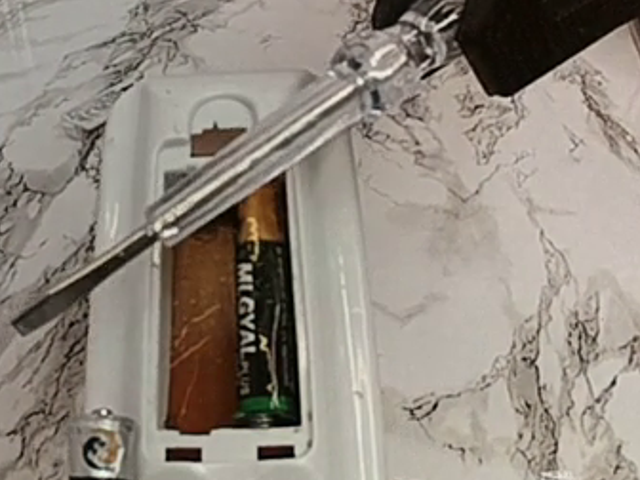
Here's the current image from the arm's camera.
between the spot at column 61, row 431 and the spot at column 387, row 159 which is further from camera
Answer:
The spot at column 387, row 159.
Can you see the remote control?
Answer:
Yep.
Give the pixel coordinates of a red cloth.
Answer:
No red cloth visible.
